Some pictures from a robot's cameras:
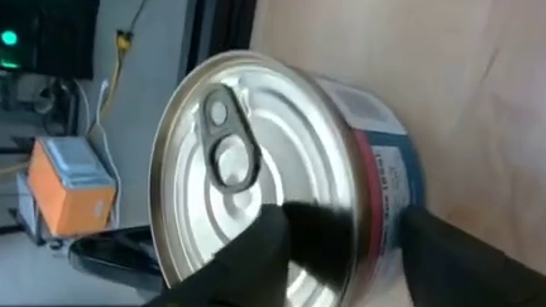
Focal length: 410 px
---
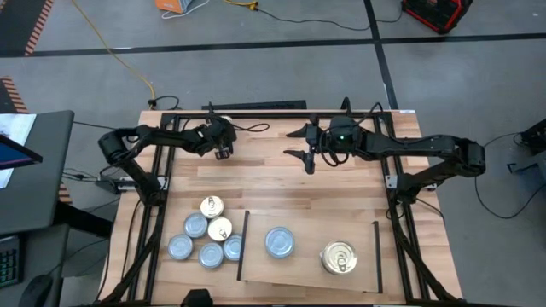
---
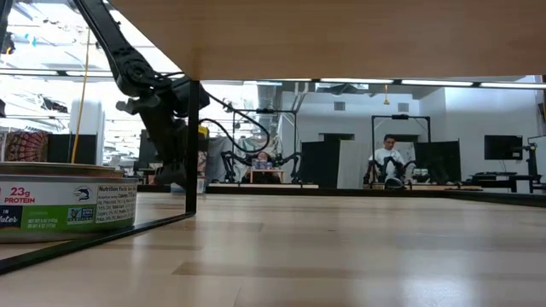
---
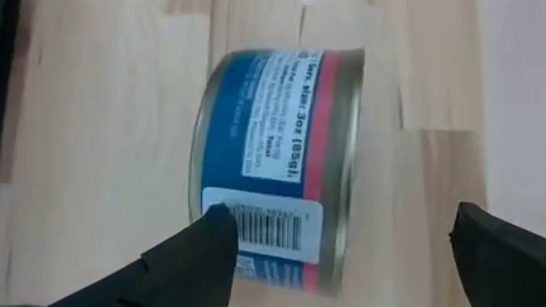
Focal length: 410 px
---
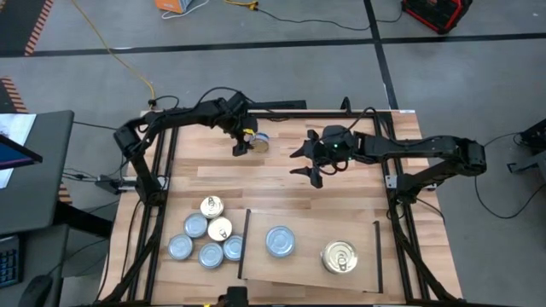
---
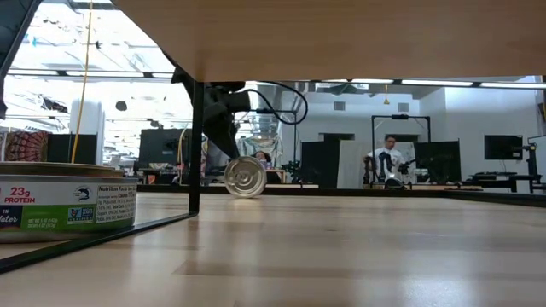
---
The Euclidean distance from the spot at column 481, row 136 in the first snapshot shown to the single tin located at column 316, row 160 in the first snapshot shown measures 1.7 in.
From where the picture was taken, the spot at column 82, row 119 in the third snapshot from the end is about 7.8 in away.
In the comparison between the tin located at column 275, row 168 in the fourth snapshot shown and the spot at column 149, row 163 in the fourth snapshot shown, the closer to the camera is the tin located at column 275, row 168 in the fourth snapshot shown.
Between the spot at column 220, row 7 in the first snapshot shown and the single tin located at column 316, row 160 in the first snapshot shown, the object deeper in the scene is the spot at column 220, row 7 in the first snapshot shown.
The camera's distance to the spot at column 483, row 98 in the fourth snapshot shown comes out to 7.3 in.
